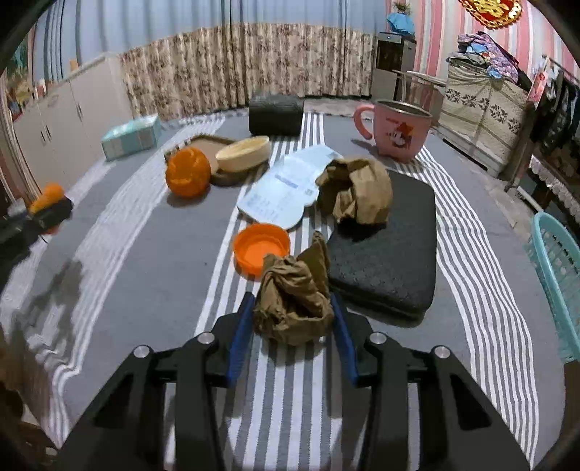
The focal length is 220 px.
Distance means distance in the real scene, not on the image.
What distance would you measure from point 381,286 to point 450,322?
0.202 feet

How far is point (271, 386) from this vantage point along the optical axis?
98mm

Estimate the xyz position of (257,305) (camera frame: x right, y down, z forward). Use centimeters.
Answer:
(-1.7, 3.4, 11.0)

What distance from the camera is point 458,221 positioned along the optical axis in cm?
18.1

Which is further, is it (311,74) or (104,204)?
(311,74)

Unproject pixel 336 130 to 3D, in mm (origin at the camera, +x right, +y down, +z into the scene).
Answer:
(71, -168, 316)

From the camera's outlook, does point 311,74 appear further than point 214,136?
Yes

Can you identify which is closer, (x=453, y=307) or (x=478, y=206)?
(x=453, y=307)

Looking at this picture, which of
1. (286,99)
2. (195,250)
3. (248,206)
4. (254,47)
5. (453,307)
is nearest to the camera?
(453,307)

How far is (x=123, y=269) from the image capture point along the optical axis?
0.14m

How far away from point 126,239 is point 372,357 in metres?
0.21

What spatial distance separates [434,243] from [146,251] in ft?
0.76

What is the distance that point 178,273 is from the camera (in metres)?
0.14

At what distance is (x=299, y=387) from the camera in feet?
0.32

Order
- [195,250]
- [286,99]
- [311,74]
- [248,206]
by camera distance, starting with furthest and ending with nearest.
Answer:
[311,74], [286,99], [248,206], [195,250]

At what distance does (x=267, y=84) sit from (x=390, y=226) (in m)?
2.42

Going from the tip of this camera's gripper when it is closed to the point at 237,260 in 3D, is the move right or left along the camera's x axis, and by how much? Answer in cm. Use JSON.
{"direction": "left", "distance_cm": 3.7}

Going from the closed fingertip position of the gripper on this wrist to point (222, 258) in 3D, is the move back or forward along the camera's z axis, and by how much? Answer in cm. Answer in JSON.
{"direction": "forward", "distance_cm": 2.6}

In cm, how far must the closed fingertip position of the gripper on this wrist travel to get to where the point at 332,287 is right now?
2.5

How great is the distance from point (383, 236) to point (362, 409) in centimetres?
11.3

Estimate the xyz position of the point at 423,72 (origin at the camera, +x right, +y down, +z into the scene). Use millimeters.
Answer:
(1528, -1913, 1700)

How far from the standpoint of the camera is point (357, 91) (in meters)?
2.30

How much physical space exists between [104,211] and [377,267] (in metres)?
0.29

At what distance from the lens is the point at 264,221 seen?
177 millimetres

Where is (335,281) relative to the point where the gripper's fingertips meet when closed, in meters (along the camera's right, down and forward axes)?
(0.025, -0.011, 0.000)

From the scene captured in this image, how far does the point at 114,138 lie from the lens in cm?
27.0

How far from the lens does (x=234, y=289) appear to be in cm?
13.8
